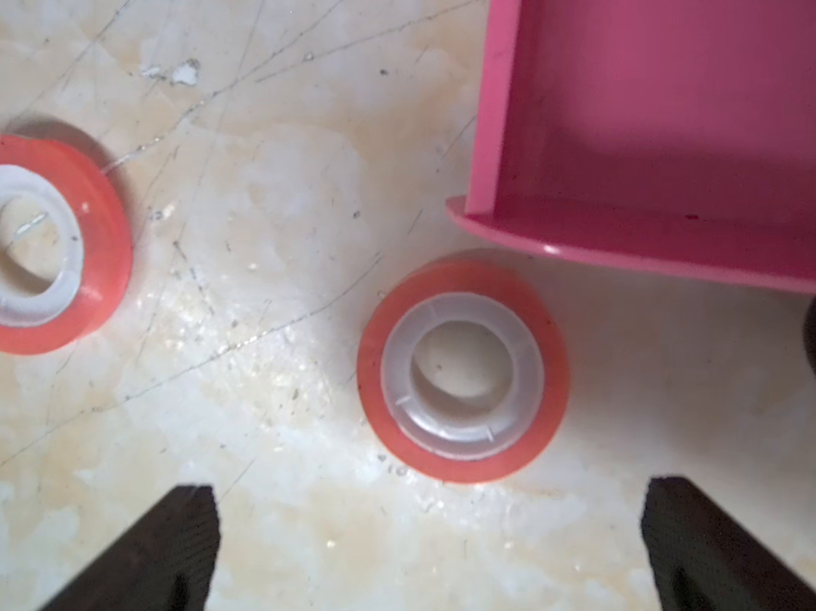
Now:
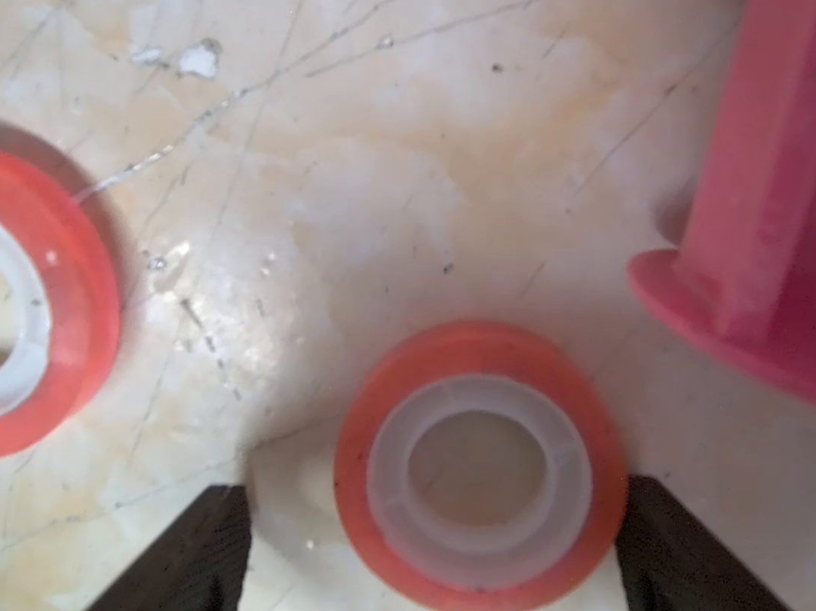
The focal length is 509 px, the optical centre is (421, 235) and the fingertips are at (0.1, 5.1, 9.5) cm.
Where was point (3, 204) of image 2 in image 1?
[55, 171]
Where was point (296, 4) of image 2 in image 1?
[248, 34]
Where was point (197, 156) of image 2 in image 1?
[184, 139]
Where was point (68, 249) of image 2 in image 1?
[96, 202]
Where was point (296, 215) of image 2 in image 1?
[250, 178]
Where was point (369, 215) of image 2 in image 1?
[301, 177]
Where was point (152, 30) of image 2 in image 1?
[155, 54]
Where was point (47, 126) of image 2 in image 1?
[84, 121]
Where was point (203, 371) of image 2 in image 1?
[188, 293]
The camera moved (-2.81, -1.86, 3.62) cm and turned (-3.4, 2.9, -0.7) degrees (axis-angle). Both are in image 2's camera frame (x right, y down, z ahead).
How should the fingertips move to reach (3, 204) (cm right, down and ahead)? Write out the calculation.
Match in image 1: (55, 171)
Lens distortion: small
Corrected for the turn = (55, 171) rotated by (3.4, -2.9, 0.7) degrees = (12, 132)
Shift in y = 132 - 204 = -72 px
Pixels from centre = 132 - 235 = -103 px
Depth = (focal length * move down - pixels from centre * move ahead) / shift = (509 * (-1.86) - (-103) * 3.62) / (-72) = (-946.74 - (-372.86)) / (-72) = -573.88 / (-72) = 8.0 cm
Right of the camera = (x - centre x) * depth / focal length = (3 - 421) * 8.0 / 509 = -6.6 cm
Down from the camera = (y - centre y) * depth / focal length = (204 - 235) * 8.0 / 509 = -0.5 cm
Offset = (right, down, depth) - fingertips = (-6.6, -0.5, 8.0) - (0.1, 5.1, 9.5) = (-6.7, -5.6, -1.5) cm
Between the fingers? no
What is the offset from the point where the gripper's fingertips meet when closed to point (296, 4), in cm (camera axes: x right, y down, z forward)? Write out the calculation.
Match in image 1: (248, 34)
Lens distortion: small
Corrected for the turn = (248, 34) rotated by (3.4, -2.9, 0.7) degrees = (217, -8)
Shift in x = 217 - 296 = -79 px
Pixels from centre = 217 - 421 = -204 px
Depth = (focal length * move right - pixels from centre * move ahead) / shift = (509 * (-2.81) - (-204) * 3.62) / (-79) = (-1430.29 - (-738.48)) / (-79) = -691.81 / (-79) = 8.8 cm
Right of the camera ≈ -2.2 cm
Down from the camera ≈ -3.7 cm
Offset = (right, down, depth) - fingertips = (-2.2, -3.7, 8.8) - (0.1, 5.1, 9.5) = (-2.3, -8.8, -0.7) cm
Between the fingers? no
